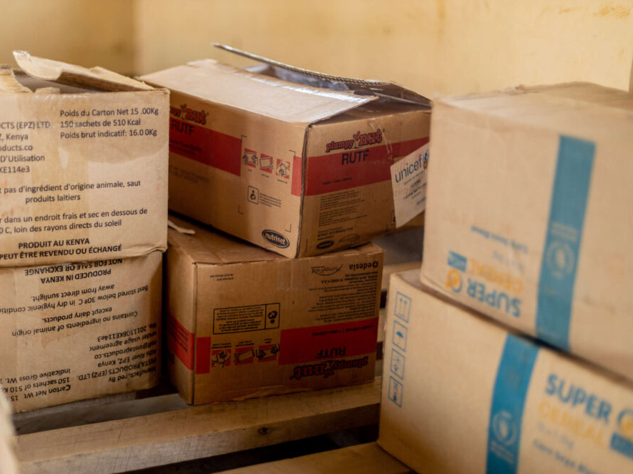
Side to side, the width of the cardboard box @ (293, 155) is about 0.3 m.
Measured in 3D, the distance from the open box flap @ (257, 92) to the cardboard box @ (293, 155) is 0.2 m.
In the real world, the longest dimension of the cardboard box @ (293, 155) is about 0.4 m.
